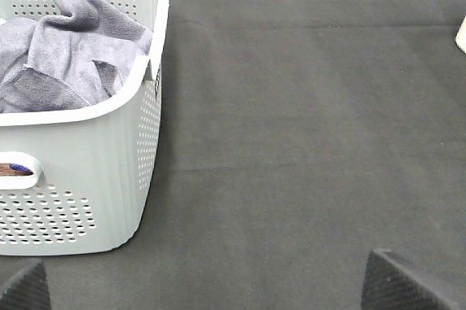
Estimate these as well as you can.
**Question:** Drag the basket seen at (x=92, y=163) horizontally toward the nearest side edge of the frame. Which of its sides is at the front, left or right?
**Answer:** Left.

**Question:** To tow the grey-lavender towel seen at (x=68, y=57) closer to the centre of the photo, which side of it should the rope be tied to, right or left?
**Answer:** Right.

